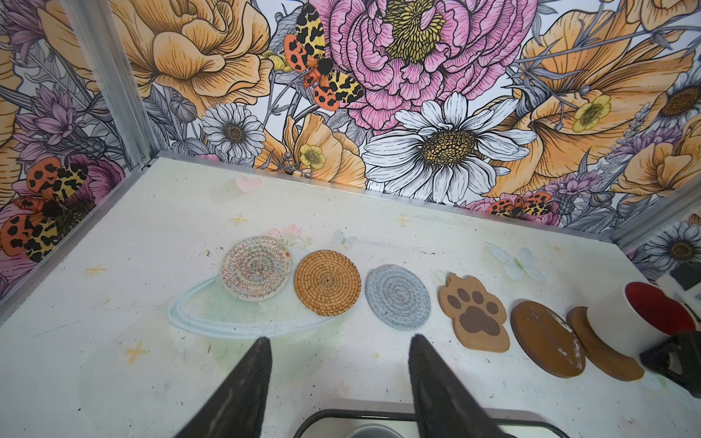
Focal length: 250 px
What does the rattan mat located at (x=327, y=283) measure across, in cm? 10.8 cm
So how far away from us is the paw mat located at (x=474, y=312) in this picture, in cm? 40.8 cm
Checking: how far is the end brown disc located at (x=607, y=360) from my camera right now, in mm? 394 mm
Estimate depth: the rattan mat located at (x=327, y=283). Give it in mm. 392 mm
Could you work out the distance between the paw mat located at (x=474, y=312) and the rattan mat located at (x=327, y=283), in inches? 9.8 in
